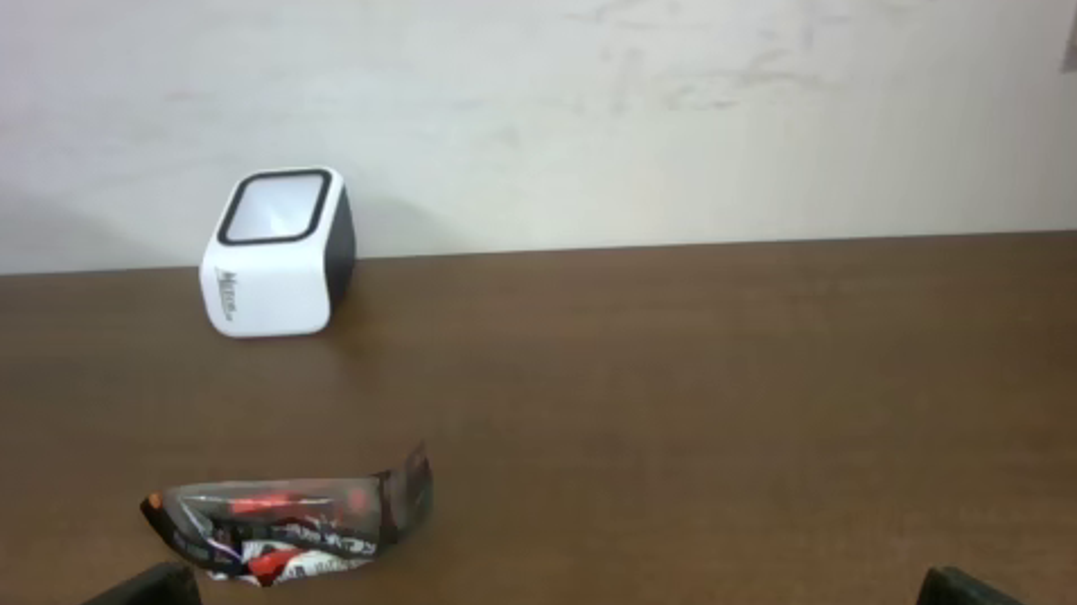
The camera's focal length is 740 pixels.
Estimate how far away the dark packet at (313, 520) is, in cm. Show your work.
Actual size ≈ 11.7 cm
Edge pixels: (170, 545), (430, 501)
Size in pixels = sqrt((430 - 170)^2 + (545 - 501)^2) = 264 px
Depth = focal length * actual size / size in pixels = 740 * 11.7 / 264 = 32.8 cm
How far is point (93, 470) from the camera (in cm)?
40.9
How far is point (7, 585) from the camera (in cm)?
33.6
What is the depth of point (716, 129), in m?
0.572
